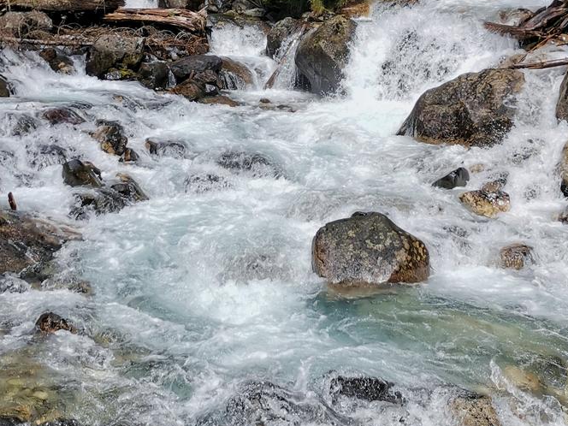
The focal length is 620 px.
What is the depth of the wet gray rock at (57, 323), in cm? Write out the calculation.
Opposite edges: (36, 326), (73, 326)
Actual span ~ 38.2 cm
Span in the image = 73 - 36 = 37 px
Distance from the camera = focal length * actual span / span in the image = 620 * 38.2 / 37 = 640.1 cm
